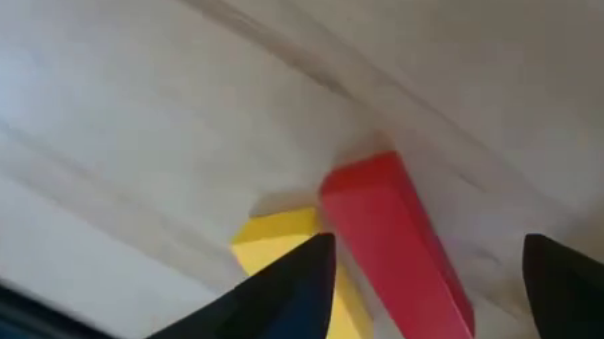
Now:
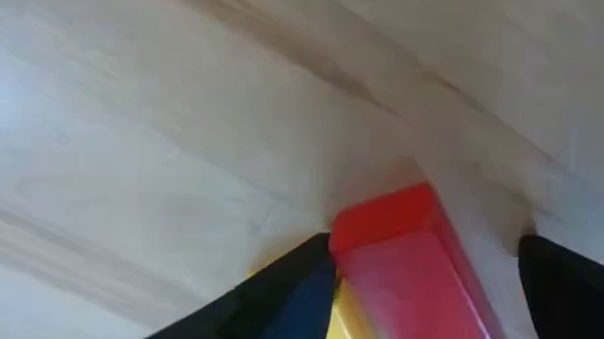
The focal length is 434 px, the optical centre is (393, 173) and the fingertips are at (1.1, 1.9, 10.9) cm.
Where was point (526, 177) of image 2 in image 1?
[463, 159]
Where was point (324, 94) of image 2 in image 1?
[313, 90]
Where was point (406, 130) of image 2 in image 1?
[374, 118]
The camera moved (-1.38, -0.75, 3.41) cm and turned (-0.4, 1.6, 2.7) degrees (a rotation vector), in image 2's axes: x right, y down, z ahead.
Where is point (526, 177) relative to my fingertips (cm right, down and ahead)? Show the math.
Match in image 1: (463, 159)
Lens distortion: small
Corrected for the turn = (463, 159) rotated by (0.4, -1.6, -2.7) degrees = (450, 153)
Shift in x = 450 - 526 = -76 px
Pixels from centre = 450 - 393 = 57 px
Depth = (focal length * move right - pixels from centre * move ahead) / shift = (434 * (-1.38) - 57 * 3.41) / (-76) = (-598.92 - 194.37) / (-76) = -793.29 / (-76) = 10.4 cm
Right of the camera = (x - centre x) * depth / focal length = (526 - 393) * 10.4 / 434 = 3.2 cm
Down from the camera = (y - centre y) * depth / focal length = (177 - 173) * 10.4 / 434 = 0.1 cm
From the fingertips = (right, down, depth) - fingertips = (3.2, 0.1, 10.4) - (1.1, 1.9, 10.9) = (2.1, -1.8, -0.5) cm
Is that point where the fingertips would close? no
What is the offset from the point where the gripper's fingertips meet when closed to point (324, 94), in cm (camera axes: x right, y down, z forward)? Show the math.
Match in image 1: (313, 90)
Lens distortion: small
Corrected for the turn = (313, 90) rotated by (0.4, -1.6, -2.7) degrees = (296, 91)
Shift in x = 296 - 324 = -28 px
Pixels from centre = 296 - 393 = -97 px
Depth = (focal length * move right - pixels from centre * move ahead) / shift = (434 * (-1.38) - (-97) * 3.41) / (-28) = (-598.92 - (-330.77)) / (-28) = -268.15 / (-28) = 9.6 cm
Right of the camera = (x - centre x) * depth / focal length = (324 - 393) * 9.6 / 434 = -1.5 cm
Down from the camera = (y - centre y) * depth / focal length = (94 - 173) * 9.6 / 434 = -1.7 cm
From the fingertips = (right, down, depth) - fingertips = (-1.5, -1.7, 9.6) - (1.1, 1.9, 10.9) = (-2.6, -3.6, -1.3) cm
Is that point where the fingertips would close? no
